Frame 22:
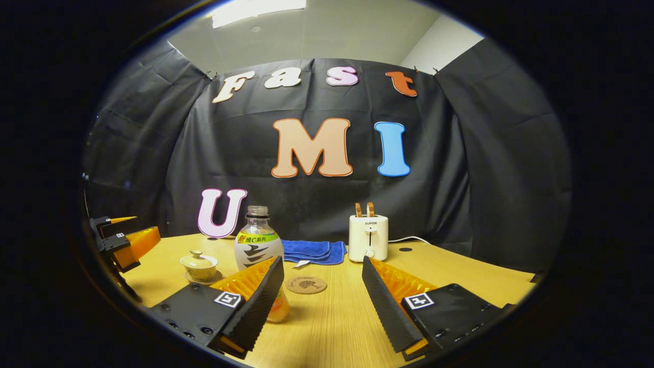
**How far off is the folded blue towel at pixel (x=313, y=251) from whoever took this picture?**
The z-distance from the camera to the folded blue towel at pixel (x=313, y=251) is 48 centimetres.

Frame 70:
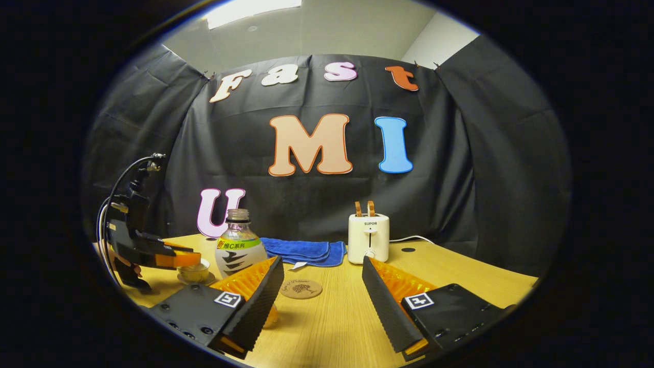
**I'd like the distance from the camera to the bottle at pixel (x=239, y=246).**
The distance from the camera to the bottle at pixel (x=239, y=246) comes out to 14 centimetres.

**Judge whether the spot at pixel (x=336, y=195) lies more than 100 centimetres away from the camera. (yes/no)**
no

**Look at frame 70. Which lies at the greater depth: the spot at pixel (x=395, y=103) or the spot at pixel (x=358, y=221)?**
Between the spot at pixel (x=395, y=103) and the spot at pixel (x=358, y=221), the greater distance from the camera belongs to the spot at pixel (x=395, y=103).

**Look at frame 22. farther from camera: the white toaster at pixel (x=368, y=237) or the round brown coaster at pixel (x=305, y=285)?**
Of the white toaster at pixel (x=368, y=237) and the round brown coaster at pixel (x=305, y=285), the one farther from the camera is the white toaster.

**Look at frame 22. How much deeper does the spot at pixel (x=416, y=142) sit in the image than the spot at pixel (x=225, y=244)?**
The spot at pixel (x=416, y=142) is more remote from the camera than the spot at pixel (x=225, y=244) by 16 centimetres.

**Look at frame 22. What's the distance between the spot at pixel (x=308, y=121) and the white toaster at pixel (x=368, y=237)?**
Straight-line distance, the spot at pixel (x=308, y=121) to the white toaster at pixel (x=368, y=237): 67 centimetres.

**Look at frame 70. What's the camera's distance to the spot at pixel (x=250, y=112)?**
The depth of the spot at pixel (x=250, y=112) is 75 centimetres.

